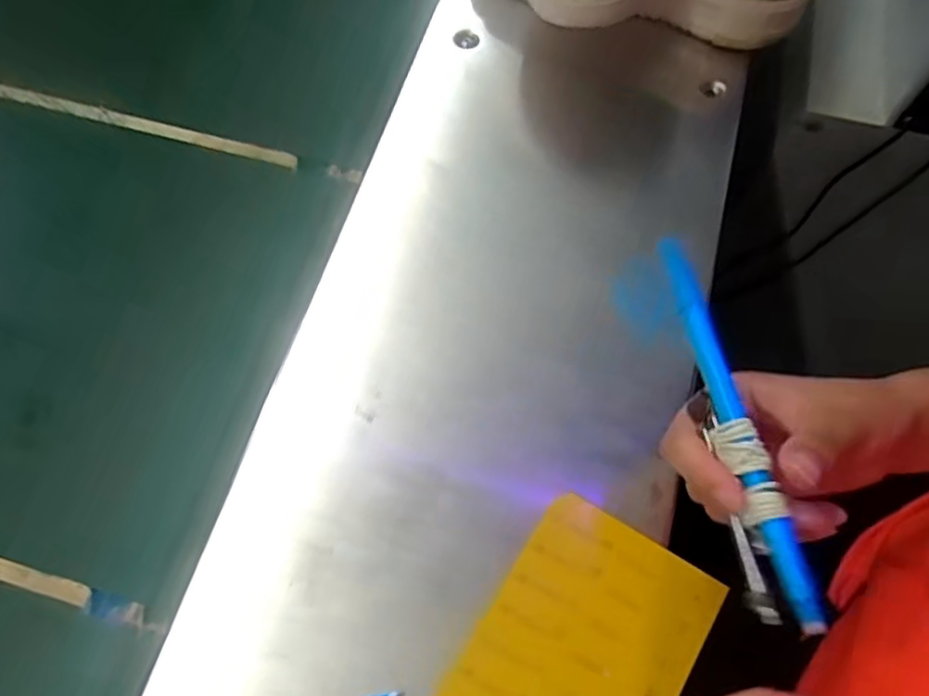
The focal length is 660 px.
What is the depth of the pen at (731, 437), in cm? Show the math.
Edges: (658, 244), (806, 637)
True size parallel to the image plane ≈ 17.0 cm
Size in the image = √((806 - 658)² + (637 - 244)²) = 420 px
Depth = focal length × true size / size in the image = 660 × 17.0 / 420 = 26.7 cm
